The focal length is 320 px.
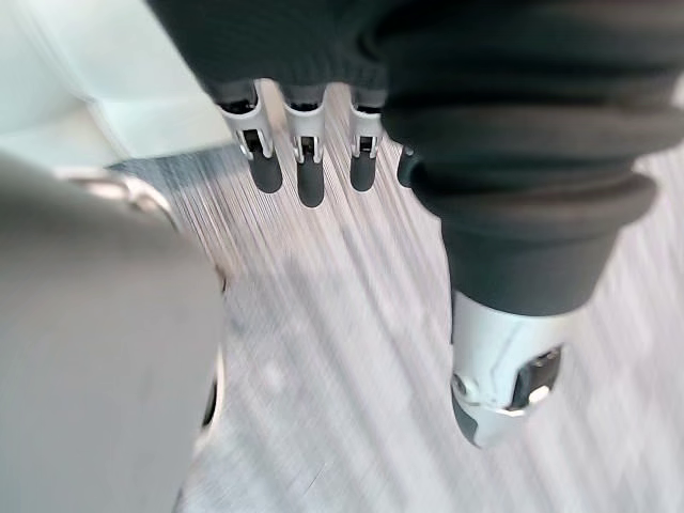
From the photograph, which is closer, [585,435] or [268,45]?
[268,45]

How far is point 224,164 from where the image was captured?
1.782 ft

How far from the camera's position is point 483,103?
5.2 centimetres

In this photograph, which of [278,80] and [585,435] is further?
[585,435]

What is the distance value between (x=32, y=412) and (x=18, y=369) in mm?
18

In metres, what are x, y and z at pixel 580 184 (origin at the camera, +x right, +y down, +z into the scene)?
(0.046, -0.016, 0.065)

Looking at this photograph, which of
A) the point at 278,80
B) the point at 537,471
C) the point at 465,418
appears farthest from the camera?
the point at 537,471

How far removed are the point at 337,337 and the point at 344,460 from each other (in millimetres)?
223

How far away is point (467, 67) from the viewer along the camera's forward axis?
0.049m

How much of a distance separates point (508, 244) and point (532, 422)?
863mm

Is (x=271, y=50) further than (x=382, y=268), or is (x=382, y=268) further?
(x=382, y=268)

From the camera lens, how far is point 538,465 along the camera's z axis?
74.0cm

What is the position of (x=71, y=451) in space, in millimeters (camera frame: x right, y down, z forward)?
(-120, 81, 139)

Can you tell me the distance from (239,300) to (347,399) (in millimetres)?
268

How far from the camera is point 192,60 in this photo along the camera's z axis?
0.069m

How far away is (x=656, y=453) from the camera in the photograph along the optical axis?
90.0 centimetres

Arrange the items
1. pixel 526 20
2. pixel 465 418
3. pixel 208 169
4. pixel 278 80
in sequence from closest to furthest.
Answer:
pixel 526 20 < pixel 278 80 < pixel 465 418 < pixel 208 169

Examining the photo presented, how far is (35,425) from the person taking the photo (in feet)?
0.397

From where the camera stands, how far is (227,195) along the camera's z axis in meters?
0.551

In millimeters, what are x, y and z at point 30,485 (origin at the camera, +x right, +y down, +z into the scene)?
(-118, 82, 116)

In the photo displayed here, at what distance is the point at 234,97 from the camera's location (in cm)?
10.6

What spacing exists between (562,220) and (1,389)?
0.176m

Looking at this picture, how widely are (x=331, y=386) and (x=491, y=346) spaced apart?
542 millimetres
